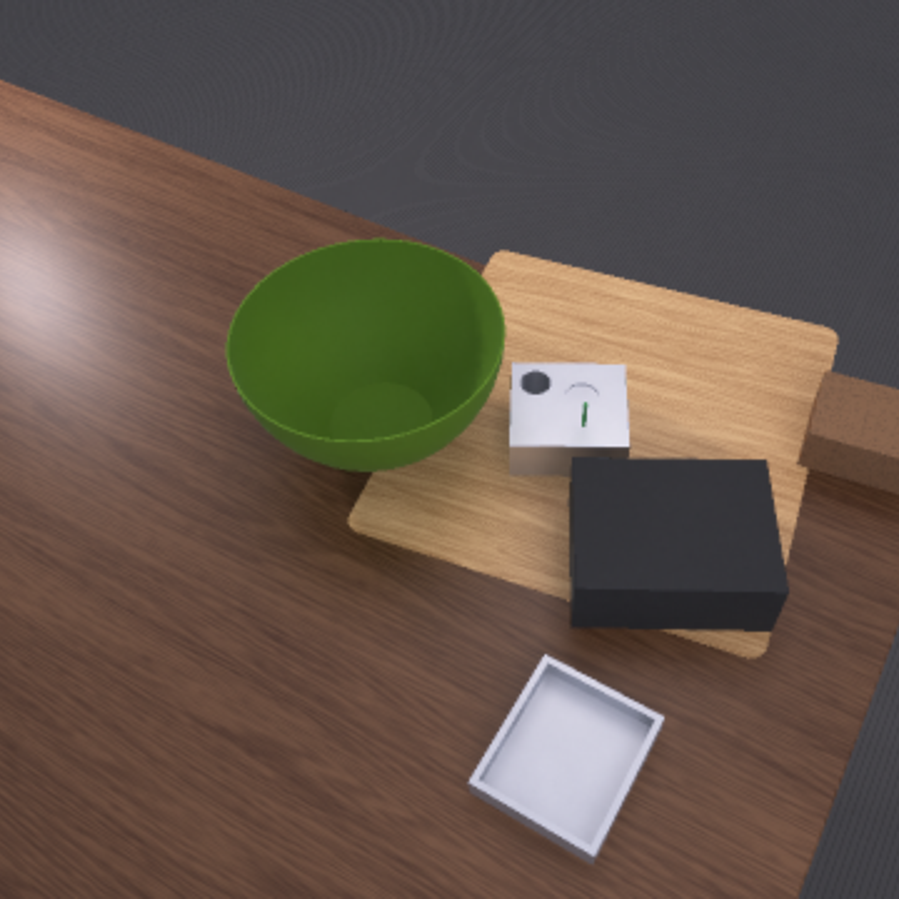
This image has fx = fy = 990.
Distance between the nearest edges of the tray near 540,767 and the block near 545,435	0.200 m
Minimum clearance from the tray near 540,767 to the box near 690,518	0.043 m
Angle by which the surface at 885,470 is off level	90°
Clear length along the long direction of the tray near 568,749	0.113 m
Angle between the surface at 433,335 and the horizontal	53°
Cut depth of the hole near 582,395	0.003 m
